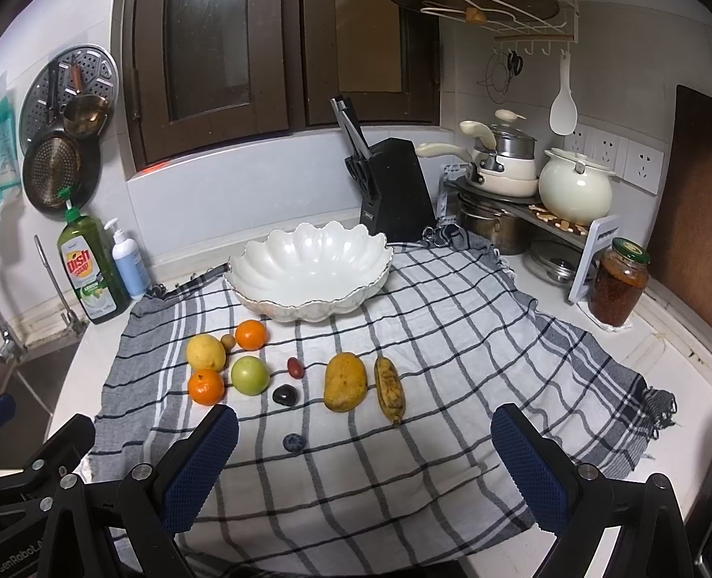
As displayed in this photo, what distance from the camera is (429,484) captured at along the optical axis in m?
0.25

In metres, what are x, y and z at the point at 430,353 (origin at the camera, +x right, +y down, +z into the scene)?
(0.100, 0.086, 0.398)

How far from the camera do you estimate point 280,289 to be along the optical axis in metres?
0.54

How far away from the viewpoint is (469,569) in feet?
0.55

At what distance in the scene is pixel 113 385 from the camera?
35.0 centimetres

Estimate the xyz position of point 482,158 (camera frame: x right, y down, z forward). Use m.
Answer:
(0.266, -0.285, 0.577)

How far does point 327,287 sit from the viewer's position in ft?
1.78

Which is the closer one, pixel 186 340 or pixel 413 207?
pixel 186 340

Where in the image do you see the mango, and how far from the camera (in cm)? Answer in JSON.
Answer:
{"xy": [345, 382], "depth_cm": 32.6}

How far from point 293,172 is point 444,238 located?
0.36m

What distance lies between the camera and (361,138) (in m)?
0.52

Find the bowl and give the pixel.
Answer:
[310,293]

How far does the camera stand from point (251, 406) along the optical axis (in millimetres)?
336

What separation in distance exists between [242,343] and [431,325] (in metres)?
0.28

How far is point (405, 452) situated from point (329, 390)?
0.350 ft

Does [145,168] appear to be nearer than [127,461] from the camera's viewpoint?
No

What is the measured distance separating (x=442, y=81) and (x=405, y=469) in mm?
854

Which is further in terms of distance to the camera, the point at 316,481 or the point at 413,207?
the point at 413,207

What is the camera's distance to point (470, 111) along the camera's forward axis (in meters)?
0.66
